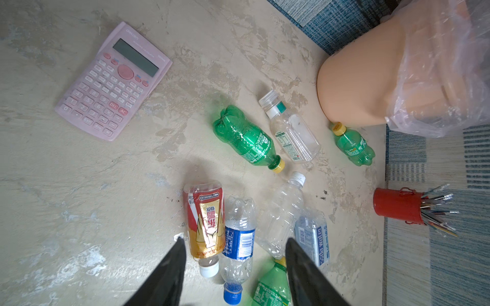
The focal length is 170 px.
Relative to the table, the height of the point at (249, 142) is 2.1 inches.
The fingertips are 8.5 inches off the table.
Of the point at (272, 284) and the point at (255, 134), the point at (272, 284) is lower.
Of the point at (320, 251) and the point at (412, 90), the point at (412, 90) is higher.
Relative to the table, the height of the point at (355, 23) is 3.2 inches.
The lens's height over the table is 11.9 inches.
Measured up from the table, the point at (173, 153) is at 0.0 inches.
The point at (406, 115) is 7.3 inches above the table.
